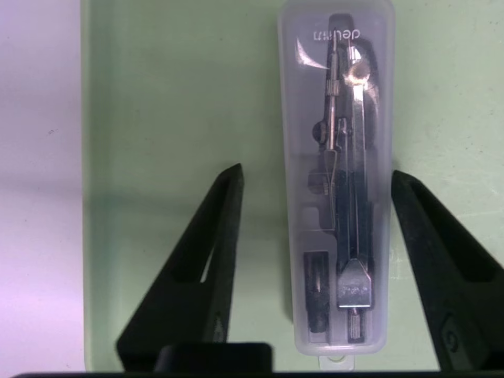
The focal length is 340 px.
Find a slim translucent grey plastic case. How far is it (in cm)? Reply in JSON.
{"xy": [335, 33], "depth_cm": 11.2}
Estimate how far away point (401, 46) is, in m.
0.115
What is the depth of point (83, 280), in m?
0.140
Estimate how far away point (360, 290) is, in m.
0.132
